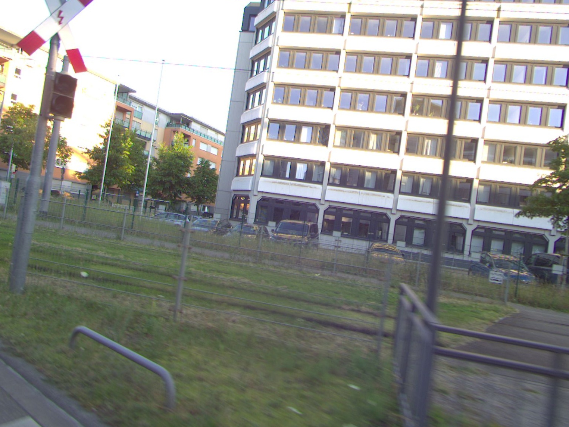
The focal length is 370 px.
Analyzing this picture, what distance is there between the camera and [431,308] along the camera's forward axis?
8.46m

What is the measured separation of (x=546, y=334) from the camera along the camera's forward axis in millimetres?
7519

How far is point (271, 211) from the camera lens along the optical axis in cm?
3258

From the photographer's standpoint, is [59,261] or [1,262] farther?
[59,261]

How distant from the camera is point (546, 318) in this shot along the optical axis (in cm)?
962

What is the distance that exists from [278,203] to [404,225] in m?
12.6

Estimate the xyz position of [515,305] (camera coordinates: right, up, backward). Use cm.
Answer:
(739, -284, -1142)

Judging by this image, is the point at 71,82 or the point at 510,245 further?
the point at 510,245

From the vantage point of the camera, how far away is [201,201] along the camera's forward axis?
6123 cm

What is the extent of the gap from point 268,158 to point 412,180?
12.5m

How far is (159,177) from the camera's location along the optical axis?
3420cm

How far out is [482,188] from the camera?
29.1 m

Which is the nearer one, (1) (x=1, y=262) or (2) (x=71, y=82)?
(2) (x=71, y=82)

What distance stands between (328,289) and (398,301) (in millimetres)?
1704

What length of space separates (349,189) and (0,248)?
25636 millimetres

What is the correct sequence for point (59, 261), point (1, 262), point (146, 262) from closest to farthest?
point (1, 262) < point (59, 261) < point (146, 262)

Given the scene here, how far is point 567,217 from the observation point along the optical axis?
13270mm

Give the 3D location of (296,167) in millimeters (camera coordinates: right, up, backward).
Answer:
(1094, 3892, -32332)

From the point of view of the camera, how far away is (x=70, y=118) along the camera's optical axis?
5.08 metres

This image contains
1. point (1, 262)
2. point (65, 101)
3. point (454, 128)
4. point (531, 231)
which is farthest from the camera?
point (531, 231)

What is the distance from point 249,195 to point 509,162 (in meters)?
21.7

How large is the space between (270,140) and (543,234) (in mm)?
23168

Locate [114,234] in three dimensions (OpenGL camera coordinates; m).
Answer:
(-6.17, -0.73, -13.61)
